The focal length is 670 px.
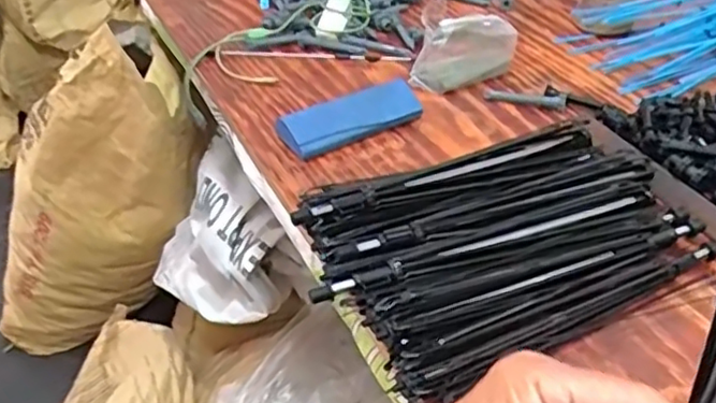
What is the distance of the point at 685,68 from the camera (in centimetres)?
84.5

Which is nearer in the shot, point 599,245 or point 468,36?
point 599,245

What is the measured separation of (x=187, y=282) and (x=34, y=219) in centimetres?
35.8

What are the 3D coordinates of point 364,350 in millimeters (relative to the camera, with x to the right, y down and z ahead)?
(6, 126, 571)

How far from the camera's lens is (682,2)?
0.880 m

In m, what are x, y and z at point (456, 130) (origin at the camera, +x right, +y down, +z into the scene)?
(0.113, -0.081, 0.769)

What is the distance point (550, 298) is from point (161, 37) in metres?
0.794

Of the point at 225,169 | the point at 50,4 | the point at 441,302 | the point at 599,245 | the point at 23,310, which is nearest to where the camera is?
the point at 441,302

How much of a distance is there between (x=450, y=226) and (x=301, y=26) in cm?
46.5

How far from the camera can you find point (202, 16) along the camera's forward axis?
1.012m

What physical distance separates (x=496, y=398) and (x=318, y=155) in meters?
0.493

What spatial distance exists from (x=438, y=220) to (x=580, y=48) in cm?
46.6

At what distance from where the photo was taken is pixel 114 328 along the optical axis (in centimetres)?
112.8

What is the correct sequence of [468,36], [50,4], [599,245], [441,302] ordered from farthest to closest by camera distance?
[50,4]
[468,36]
[599,245]
[441,302]

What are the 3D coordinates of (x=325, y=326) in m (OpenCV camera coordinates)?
(-0.045, 0.174, 0.945)

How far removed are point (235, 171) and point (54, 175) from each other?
1.152ft

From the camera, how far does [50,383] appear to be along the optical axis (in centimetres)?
138.7

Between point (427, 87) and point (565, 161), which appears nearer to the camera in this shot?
point (565, 161)

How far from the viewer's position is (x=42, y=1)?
1807mm

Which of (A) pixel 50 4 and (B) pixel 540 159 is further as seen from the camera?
(A) pixel 50 4

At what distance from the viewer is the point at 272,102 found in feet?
2.702

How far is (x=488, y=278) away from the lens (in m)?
0.539

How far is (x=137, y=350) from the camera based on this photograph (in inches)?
43.49
